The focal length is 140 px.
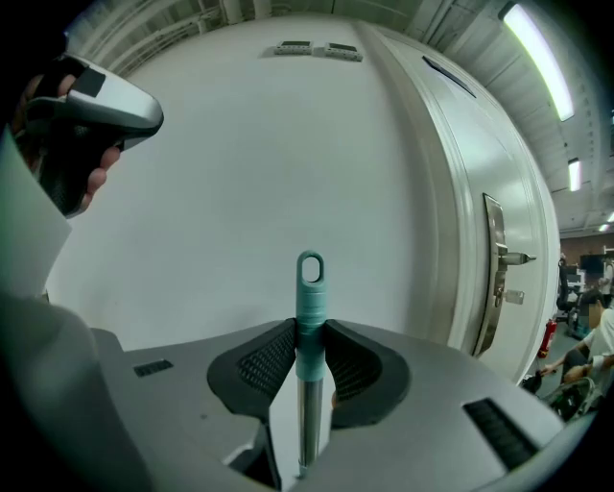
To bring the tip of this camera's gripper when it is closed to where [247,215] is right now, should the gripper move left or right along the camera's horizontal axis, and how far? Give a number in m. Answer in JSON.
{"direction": "left", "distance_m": 0.058}

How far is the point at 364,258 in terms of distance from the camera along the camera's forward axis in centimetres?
14.7

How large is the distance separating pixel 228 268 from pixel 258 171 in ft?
0.362

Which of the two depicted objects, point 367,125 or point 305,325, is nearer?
point 305,325

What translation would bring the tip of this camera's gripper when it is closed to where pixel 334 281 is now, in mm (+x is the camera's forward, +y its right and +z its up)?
(36, 31, 19)

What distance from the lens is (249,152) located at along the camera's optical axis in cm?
14.8

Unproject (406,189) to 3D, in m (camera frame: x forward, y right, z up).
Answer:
(0.156, 0.121, 0.072)

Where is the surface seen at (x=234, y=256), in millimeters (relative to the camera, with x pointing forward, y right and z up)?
(140, -78, -9)

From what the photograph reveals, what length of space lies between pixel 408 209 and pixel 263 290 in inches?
7.45

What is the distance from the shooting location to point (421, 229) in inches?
6.04

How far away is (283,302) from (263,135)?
0.196 meters

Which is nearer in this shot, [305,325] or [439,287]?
[305,325]

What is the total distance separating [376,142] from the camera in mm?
159

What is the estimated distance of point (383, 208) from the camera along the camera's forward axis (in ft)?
0.499

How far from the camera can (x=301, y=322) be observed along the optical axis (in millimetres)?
99

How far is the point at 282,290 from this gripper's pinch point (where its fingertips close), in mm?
40

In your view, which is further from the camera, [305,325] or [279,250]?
[279,250]

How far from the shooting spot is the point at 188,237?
0.452ft

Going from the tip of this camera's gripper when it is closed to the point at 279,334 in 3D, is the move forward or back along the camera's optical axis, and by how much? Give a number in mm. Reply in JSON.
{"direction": "back", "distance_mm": 26}

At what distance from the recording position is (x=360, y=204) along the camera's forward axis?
15.1 centimetres

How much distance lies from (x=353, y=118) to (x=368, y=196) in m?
0.124

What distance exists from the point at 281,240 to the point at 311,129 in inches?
5.78

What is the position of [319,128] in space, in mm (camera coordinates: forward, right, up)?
(156, 12, 152)

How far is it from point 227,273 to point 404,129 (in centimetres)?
31.5

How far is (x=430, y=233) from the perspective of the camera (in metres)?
0.154
